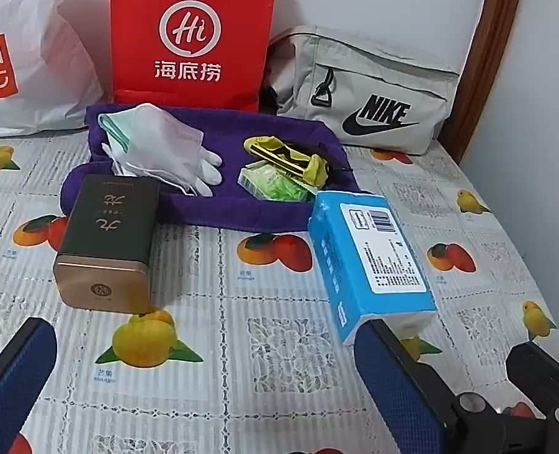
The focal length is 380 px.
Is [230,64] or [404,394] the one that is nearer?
[404,394]

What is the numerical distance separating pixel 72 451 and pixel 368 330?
0.792ft

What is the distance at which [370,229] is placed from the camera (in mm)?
385

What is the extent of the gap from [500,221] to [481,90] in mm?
284

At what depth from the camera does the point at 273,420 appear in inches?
10.94

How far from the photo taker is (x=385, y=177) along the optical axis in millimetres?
589

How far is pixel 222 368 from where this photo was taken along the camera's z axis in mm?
301

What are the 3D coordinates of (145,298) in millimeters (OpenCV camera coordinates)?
(-111, 61, 303)

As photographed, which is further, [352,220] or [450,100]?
[450,100]

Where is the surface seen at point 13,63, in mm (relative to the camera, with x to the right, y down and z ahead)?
(-321, -206, 355)

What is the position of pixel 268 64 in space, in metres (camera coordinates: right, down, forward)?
(-0.010, -0.269, 0.597)

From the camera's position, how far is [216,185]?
46.3cm

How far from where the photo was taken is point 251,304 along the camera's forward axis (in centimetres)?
36.0

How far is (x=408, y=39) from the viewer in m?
0.672

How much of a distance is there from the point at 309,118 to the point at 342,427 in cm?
45.2

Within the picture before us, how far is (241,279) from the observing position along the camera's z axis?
37.7 centimetres

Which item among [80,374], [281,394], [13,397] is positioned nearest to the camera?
[13,397]

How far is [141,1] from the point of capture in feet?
1.389

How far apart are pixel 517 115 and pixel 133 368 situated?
80.2 cm

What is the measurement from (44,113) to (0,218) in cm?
17.7

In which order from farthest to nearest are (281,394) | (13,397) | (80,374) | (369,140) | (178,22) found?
(369,140) > (178,22) > (281,394) > (80,374) > (13,397)

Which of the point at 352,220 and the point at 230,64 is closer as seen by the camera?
the point at 352,220

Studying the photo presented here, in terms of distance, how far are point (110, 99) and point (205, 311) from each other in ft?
1.300
